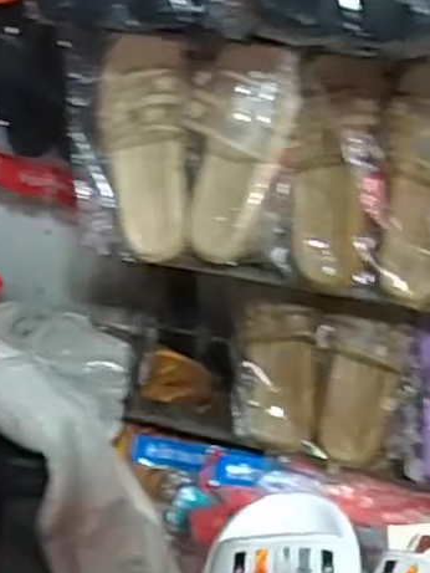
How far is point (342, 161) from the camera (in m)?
0.724
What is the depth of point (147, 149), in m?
0.774
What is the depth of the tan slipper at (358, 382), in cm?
89.4
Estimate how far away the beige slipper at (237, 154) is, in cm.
76.9
